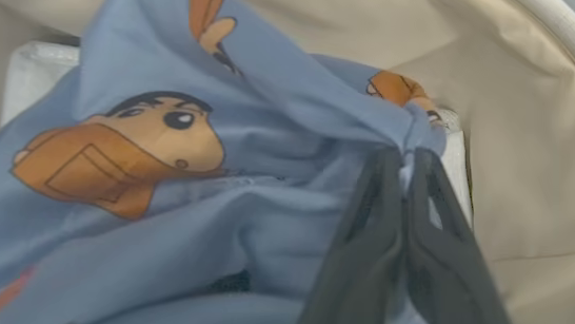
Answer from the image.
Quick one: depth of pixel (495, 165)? roughly 23.6 cm
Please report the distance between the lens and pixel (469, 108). roughly 24.1 cm
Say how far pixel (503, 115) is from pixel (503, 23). roughly 5.3 cm
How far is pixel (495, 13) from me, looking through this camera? roughly 18.1 cm
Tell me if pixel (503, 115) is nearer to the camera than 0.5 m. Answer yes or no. yes
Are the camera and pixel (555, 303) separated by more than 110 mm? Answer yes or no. yes
